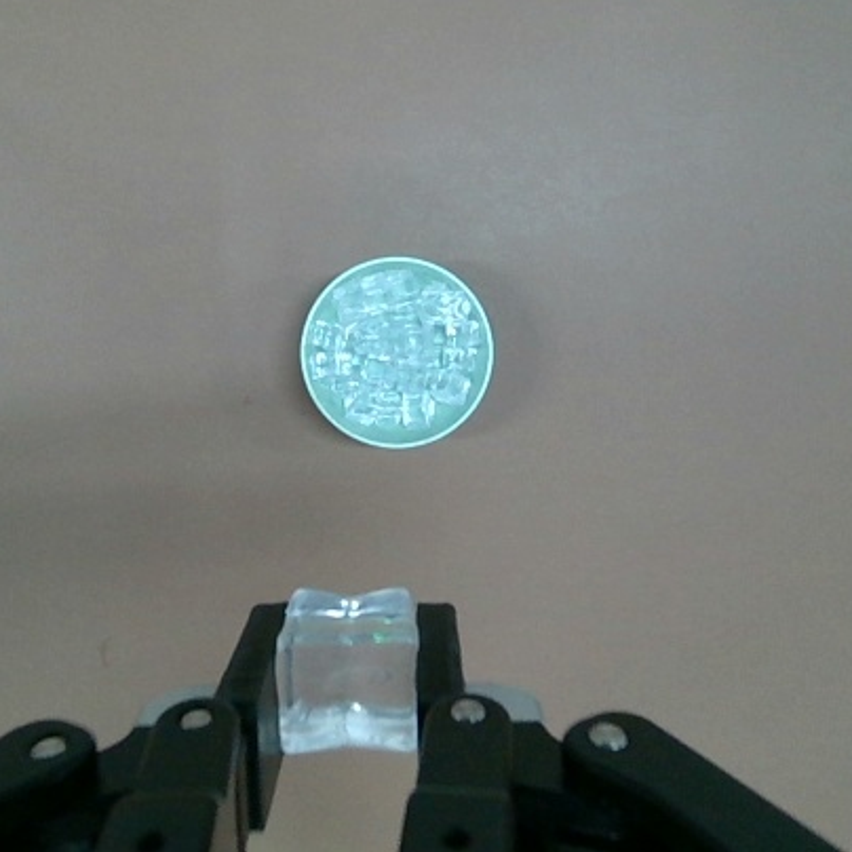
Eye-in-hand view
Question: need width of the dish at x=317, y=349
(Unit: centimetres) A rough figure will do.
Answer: 14 cm

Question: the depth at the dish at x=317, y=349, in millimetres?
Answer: 572 mm

